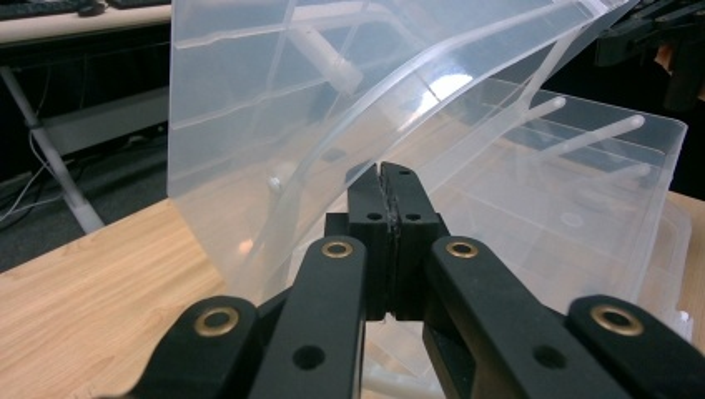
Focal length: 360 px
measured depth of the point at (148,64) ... 72 inches.
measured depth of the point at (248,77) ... 5 inches.
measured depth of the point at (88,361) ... 12 inches.
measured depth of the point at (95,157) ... 73 inches.
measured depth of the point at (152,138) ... 79 inches.
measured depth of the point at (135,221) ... 18 inches.
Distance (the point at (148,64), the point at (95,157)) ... 22 inches.
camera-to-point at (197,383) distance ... 2 inches.
